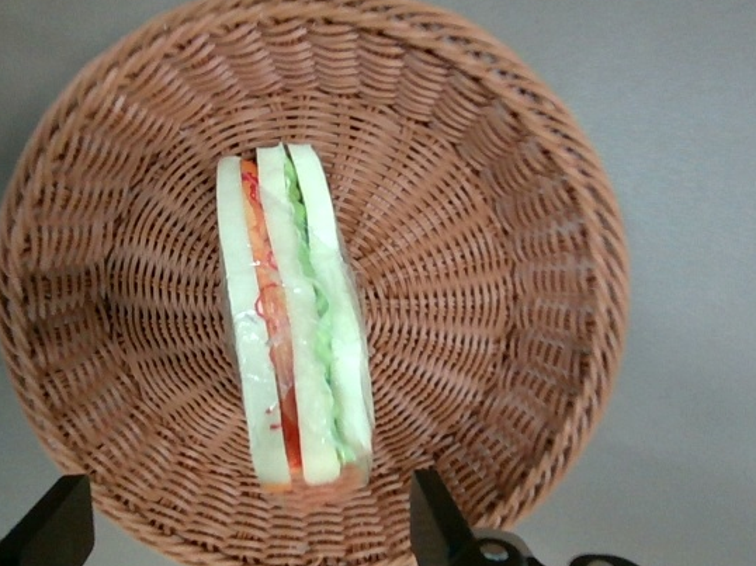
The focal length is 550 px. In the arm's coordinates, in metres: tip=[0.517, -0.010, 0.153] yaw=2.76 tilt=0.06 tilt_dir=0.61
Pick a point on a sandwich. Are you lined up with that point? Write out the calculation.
Sandwich: pixel (294, 336)
Spot straight below the gripper: (289, 443)
Error right in the picture ≈ -0.001 m
Error up in the picture ≈ 0.031 m
Picture right, in the arm's axes = (cos(yaw), sin(yaw)) = (cos(2.76), sin(2.76)) = (-0.928, 0.372)
Picture up, in the arm's axes = (-sin(yaw), cos(yaw)) = (-0.372, -0.928)
Move = error right × picture right + error up × picture up = -0.001 × (-0.928, 0.372) + 0.031 × (-0.372, -0.928) = (-0.011, -0.029) m
New position = tip + move = (0.517, -0.010) + (-0.011, -0.029) = (0.506, -0.039) m
Length of the move = √((-0.011)² + (-0.029)²) = 0.031 m
Lined up (within 0.02 m)? 0.031 ≥ 0.02, so no
